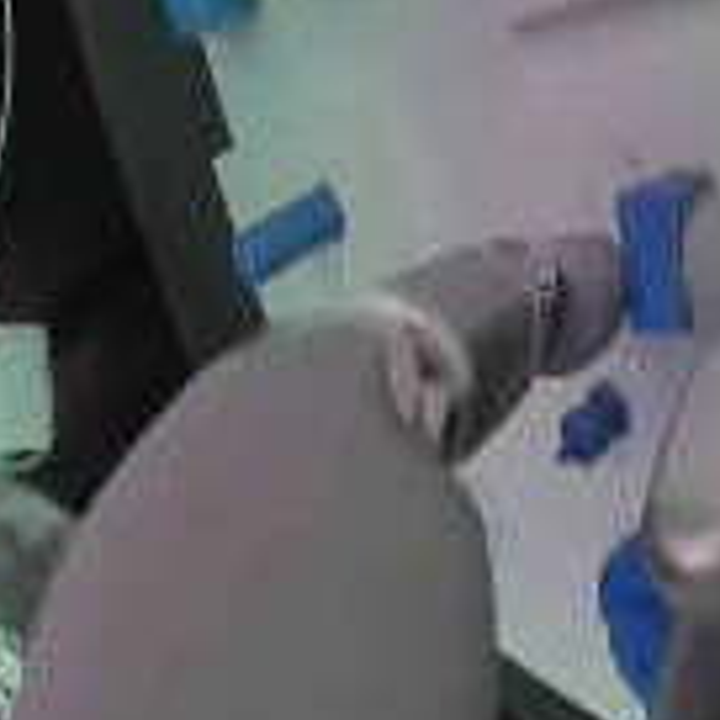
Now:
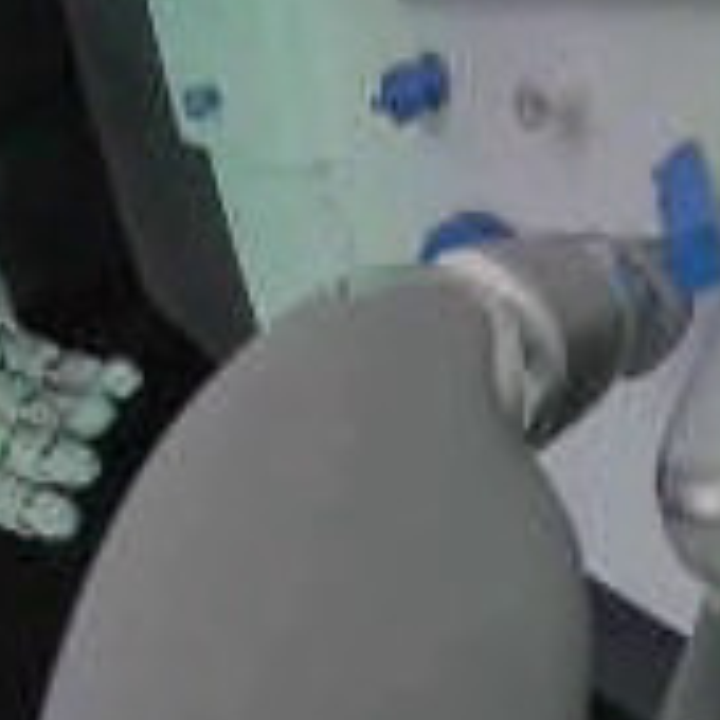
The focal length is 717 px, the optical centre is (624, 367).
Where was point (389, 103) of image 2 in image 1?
[574, 449]
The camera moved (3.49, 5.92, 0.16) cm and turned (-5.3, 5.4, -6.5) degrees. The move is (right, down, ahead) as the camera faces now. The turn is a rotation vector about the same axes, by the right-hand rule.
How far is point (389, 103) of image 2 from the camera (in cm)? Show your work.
Match in image 1: (574, 449)
Lens distortion: too large to triangulate
Depth by eye ≈ 19.2 cm
